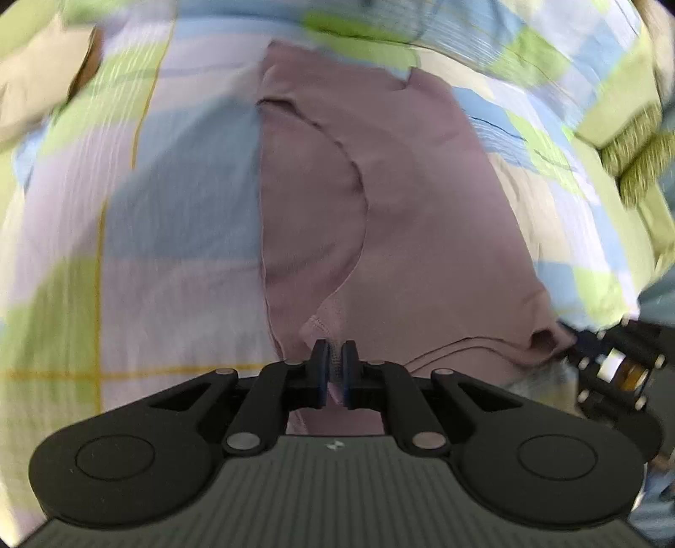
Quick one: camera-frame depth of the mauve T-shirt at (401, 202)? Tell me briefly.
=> Depth: 21.5 cm.
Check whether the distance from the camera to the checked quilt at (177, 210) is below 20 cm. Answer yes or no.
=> yes
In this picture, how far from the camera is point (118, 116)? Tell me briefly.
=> The camera is 17.6 cm from point (118, 116).
